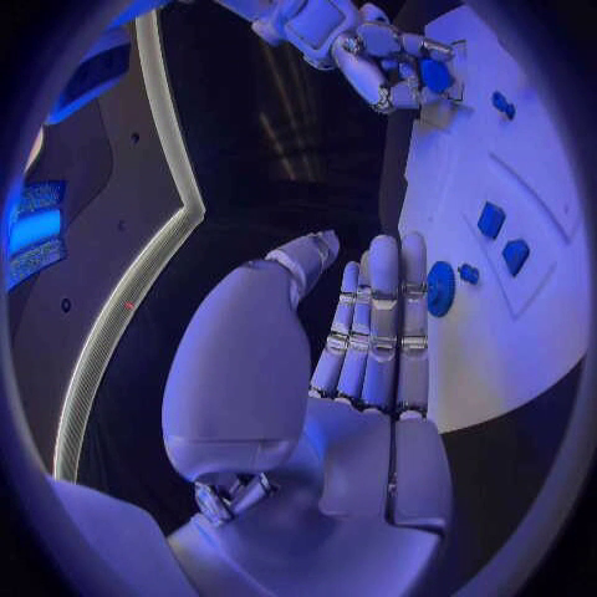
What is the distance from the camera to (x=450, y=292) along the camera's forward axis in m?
0.118
